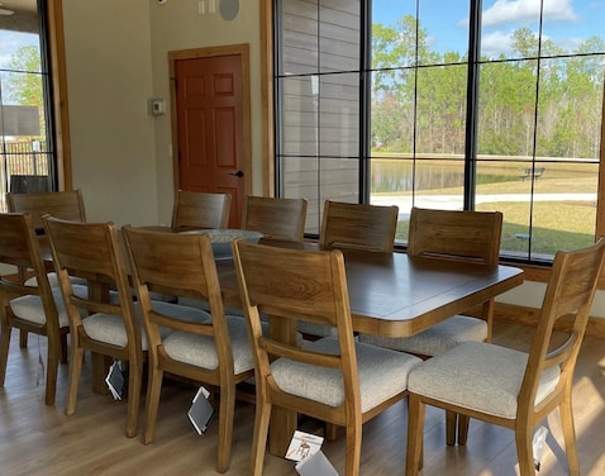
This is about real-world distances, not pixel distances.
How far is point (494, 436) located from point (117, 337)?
166 centimetres

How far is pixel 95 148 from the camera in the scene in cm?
601

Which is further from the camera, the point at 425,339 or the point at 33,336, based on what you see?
the point at 33,336

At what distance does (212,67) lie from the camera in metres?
5.94

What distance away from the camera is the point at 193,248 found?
7.53 ft

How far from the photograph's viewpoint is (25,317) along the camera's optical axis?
322 cm

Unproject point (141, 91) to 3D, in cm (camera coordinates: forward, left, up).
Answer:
(631, 156, 141)

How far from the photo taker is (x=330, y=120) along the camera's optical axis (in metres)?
5.41

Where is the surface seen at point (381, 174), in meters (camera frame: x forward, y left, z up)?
(5.13, -0.62, 0.50)

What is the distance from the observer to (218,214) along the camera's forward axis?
3.93 meters

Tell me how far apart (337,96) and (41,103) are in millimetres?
2583

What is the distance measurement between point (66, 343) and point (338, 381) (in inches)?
88.3

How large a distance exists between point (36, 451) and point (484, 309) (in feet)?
6.63

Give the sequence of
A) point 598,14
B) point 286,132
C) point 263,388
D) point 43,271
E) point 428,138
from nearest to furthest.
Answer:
point 263,388 → point 43,271 → point 598,14 → point 428,138 → point 286,132

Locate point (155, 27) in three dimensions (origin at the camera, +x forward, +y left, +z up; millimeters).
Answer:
(6283, 1421, 2032)

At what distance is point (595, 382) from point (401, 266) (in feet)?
4.47

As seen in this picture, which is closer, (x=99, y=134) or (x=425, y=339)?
(x=425, y=339)

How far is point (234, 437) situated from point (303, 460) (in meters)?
0.52

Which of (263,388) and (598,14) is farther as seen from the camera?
(598,14)

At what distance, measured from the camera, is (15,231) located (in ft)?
9.82

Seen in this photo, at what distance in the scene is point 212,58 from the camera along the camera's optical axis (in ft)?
19.4

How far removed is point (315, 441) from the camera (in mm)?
2285

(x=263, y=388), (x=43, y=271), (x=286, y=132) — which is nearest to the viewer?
(x=263, y=388)
